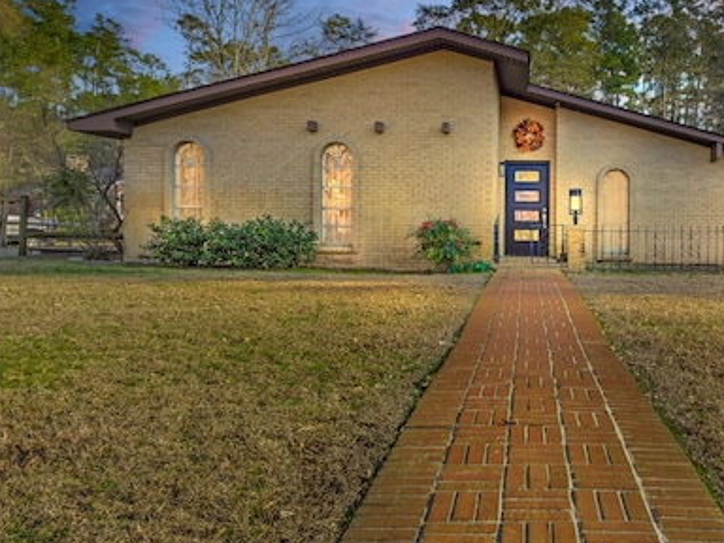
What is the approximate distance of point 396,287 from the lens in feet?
33.8

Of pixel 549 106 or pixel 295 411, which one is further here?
pixel 549 106

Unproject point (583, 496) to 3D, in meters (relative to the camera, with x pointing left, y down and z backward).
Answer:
(-0.80, 0.81, -2.45)

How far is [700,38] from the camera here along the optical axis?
81.7 ft

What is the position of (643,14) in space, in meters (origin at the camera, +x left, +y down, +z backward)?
(-11.75, -10.73, -27.76)

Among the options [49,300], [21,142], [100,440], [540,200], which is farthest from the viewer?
[21,142]

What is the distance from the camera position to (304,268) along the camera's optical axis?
14138 mm

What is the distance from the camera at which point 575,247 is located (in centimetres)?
1339

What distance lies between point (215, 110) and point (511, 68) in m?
6.22

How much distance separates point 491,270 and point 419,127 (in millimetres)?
3264

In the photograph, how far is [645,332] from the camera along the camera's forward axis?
5.97m

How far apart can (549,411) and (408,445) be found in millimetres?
917

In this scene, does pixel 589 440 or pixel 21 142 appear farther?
pixel 21 142

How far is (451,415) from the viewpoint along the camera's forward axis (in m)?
3.55

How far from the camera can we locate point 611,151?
15070 mm

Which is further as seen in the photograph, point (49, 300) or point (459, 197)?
point (459, 197)

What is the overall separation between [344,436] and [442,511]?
987mm

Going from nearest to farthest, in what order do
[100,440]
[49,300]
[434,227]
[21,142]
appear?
[100,440] < [49,300] < [434,227] < [21,142]

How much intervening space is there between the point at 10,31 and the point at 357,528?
16.3 metres

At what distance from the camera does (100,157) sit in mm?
25881

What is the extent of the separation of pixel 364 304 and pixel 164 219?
787 cm

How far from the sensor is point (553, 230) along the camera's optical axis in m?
15.7

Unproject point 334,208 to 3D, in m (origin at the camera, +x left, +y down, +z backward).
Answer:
(0.55, -1.33, -14.66)
